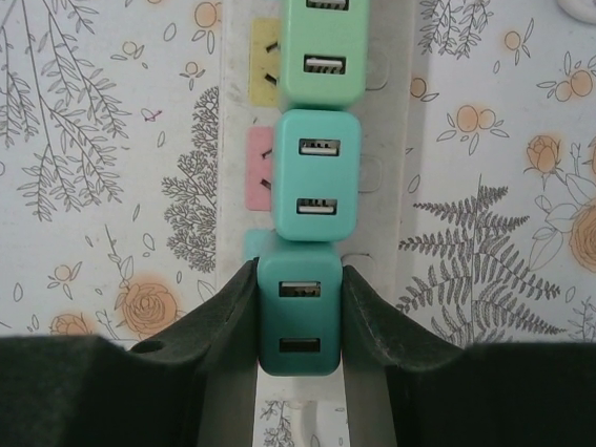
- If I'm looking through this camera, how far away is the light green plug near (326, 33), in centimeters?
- Roughly 12.0 cm
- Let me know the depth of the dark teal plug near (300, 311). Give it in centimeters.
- Roughly 12.7 cm
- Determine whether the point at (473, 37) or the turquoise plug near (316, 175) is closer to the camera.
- The turquoise plug near (316, 175)
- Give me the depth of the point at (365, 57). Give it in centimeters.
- Roughly 12.2 cm
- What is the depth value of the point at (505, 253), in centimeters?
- Roughly 21.2 cm
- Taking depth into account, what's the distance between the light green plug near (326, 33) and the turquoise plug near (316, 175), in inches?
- Roughly 1.6 in
